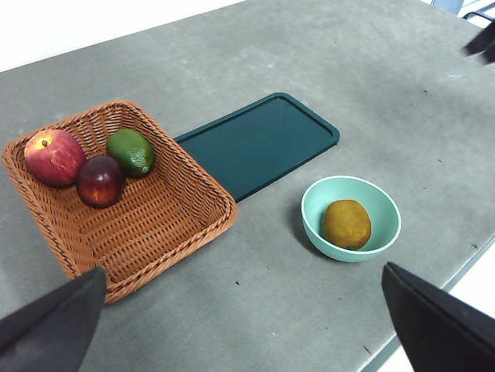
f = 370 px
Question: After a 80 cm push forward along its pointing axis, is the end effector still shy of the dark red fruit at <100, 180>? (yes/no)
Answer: no

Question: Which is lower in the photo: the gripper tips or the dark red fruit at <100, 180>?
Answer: the gripper tips

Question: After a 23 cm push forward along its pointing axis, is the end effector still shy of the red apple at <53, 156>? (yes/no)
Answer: yes

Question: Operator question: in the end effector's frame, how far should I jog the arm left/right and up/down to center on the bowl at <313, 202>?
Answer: right 8.8 cm and down 12.4 cm

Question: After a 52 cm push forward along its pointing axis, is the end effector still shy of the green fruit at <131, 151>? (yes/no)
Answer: no

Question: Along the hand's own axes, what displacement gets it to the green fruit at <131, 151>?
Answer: left 15.6 cm, down 6.3 cm and forward 38.5 cm

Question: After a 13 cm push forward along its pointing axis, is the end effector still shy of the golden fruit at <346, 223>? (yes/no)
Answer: yes

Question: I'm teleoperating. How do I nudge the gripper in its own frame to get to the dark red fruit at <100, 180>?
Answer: left 18.3 cm, down 8.7 cm and forward 33.7 cm

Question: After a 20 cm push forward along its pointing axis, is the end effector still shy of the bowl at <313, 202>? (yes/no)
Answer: yes

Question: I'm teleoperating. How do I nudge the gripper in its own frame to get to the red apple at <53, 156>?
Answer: left 24.4 cm, down 6.1 cm and forward 35.4 cm

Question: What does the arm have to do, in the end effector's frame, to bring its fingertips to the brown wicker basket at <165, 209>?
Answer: left 11.0 cm, down 13.8 cm and forward 35.9 cm

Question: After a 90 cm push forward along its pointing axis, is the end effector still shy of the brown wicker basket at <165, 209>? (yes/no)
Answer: no

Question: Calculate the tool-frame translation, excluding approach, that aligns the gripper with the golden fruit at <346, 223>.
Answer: right 12.2 cm and down 13.4 cm

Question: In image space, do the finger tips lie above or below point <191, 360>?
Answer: above

